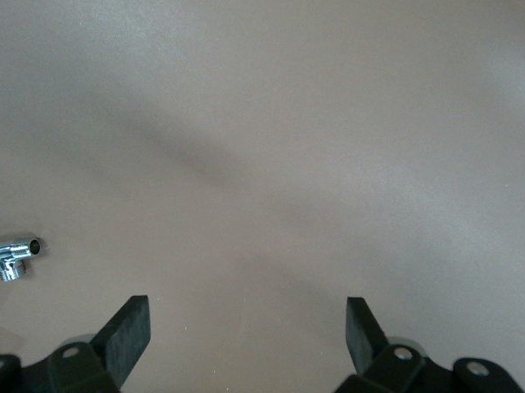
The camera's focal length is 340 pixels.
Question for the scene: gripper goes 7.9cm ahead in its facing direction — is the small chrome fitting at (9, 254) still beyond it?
Yes.

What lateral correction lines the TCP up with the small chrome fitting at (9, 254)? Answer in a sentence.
Taken left-right from the claw, the small chrome fitting at (9, 254) is located 23.2cm to the left.

